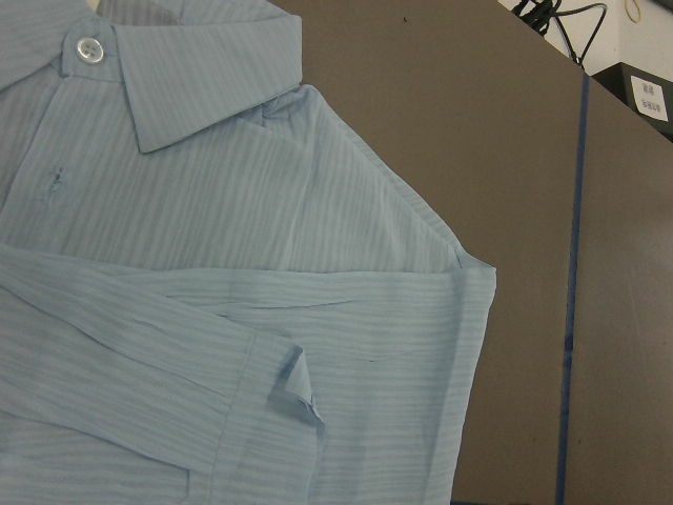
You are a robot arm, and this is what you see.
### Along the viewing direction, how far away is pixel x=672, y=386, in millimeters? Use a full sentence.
Pixel x=672, y=386 has a depth from the camera of 479 millimetres.

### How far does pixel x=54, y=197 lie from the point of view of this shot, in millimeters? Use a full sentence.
Seen from the camera, pixel x=54, y=197 lies at a depth of 216 millimetres.

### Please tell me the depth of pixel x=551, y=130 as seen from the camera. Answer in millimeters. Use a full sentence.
Pixel x=551, y=130 has a depth from the camera of 439 millimetres.

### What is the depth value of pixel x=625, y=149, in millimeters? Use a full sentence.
Along the camera's viewing axis, pixel x=625, y=149 is 506 millimetres out.

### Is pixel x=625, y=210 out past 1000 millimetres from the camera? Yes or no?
No.

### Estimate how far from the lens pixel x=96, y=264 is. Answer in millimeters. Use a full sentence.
The depth of pixel x=96, y=264 is 221 millimetres.

